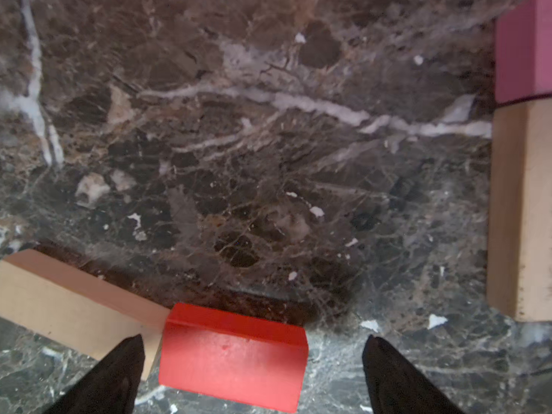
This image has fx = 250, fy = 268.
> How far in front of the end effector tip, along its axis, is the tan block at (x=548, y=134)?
Around 2.6 cm.
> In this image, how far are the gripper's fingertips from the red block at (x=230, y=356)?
Around 1.5 cm.
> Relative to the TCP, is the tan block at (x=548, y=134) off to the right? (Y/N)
Y.
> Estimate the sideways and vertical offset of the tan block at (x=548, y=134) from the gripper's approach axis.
10.1 cm right; 7.0 cm up.
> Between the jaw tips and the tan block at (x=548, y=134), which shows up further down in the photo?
The jaw tips.
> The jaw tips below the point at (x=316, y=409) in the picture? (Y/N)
N.
